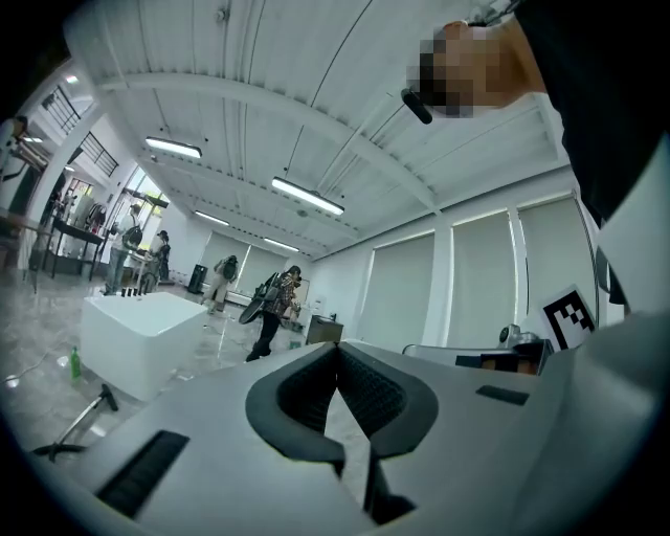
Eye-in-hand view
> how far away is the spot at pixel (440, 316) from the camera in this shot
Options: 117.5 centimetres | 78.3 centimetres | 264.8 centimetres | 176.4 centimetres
176.4 centimetres
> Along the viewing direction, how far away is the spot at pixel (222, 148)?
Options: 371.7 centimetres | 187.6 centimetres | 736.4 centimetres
187.6 centimetres
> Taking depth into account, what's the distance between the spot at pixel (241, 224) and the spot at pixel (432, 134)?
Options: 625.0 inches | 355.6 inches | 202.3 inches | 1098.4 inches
202.3 inches
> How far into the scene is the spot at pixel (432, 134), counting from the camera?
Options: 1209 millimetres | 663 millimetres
1209 millimetres
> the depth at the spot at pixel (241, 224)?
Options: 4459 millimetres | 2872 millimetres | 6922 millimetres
4459 millimetres
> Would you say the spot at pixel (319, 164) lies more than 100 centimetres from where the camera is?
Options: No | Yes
Yes
